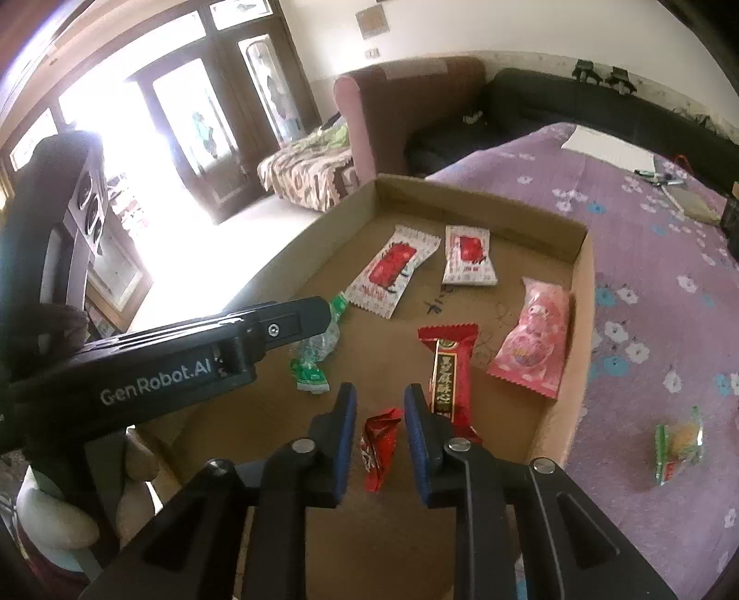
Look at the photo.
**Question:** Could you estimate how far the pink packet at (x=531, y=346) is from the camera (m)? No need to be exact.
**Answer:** around 0.14 m

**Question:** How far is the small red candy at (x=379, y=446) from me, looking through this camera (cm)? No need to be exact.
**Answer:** around 13 cm

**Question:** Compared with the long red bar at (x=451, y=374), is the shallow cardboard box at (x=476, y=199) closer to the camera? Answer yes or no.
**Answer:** no

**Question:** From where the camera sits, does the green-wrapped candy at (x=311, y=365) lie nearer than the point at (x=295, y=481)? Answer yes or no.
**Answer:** no

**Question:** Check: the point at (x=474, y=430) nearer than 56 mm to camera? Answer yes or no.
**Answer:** no

